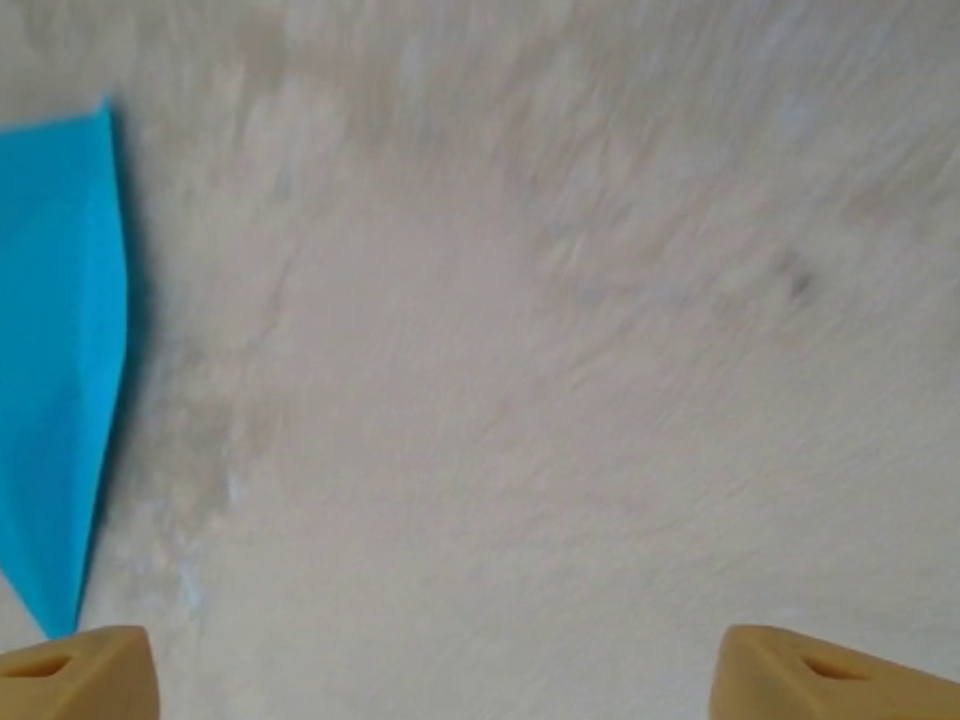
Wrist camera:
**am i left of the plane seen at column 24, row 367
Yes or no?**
No

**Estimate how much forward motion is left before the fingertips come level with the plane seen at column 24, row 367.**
That'd be 0.201 metres.

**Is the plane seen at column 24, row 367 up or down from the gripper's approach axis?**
Go down.

